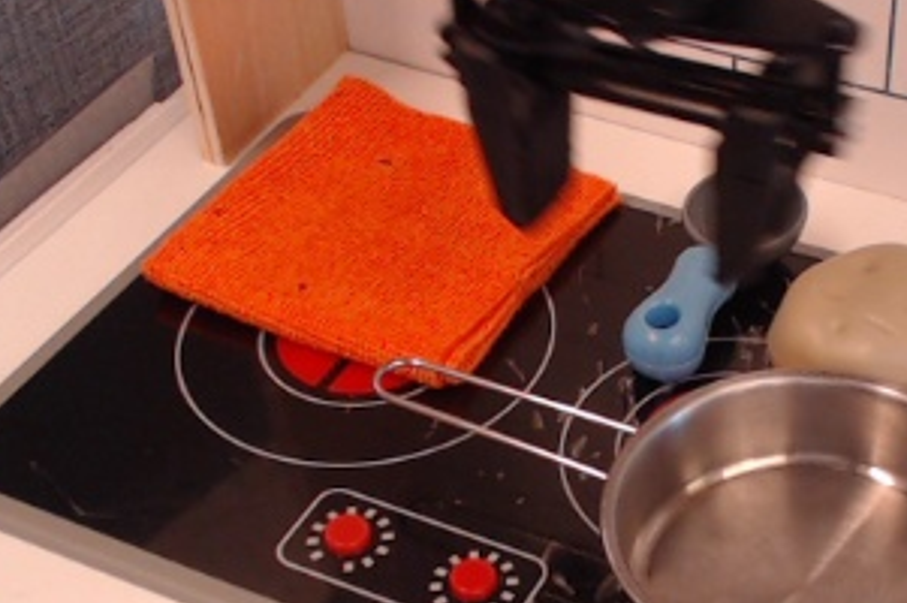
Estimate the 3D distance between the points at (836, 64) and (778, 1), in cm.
2.1
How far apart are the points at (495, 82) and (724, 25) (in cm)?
5.8
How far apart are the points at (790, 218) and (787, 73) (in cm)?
4.8
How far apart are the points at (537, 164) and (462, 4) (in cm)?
4.2
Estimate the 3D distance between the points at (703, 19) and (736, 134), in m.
0.025
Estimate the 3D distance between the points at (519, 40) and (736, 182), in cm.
6.2
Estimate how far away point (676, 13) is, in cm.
39.0
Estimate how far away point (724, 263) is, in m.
0.426
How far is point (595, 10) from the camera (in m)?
0.396
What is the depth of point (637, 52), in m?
0.418
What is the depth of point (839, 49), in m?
0.385
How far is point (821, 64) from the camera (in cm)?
39.2
